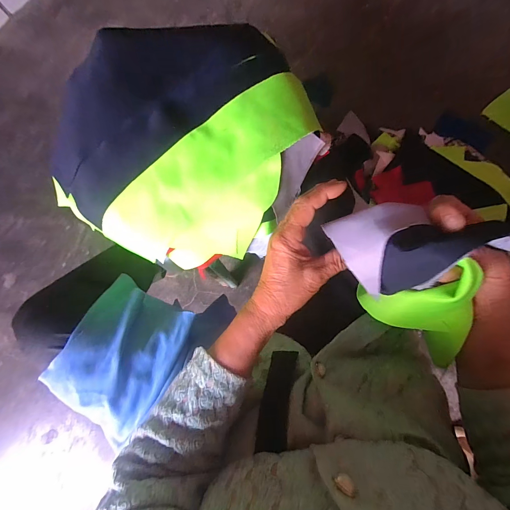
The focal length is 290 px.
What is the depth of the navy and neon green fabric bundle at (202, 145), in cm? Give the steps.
Endpoints: (60, 128), (321, 128)
True size ≈ 34.7 cm
Size in the image = 321 − 60 = 261 px
Depth = focal length × true size ÷ size in the image = 290 × 34.7 ÷ 261 = 38.6 cm
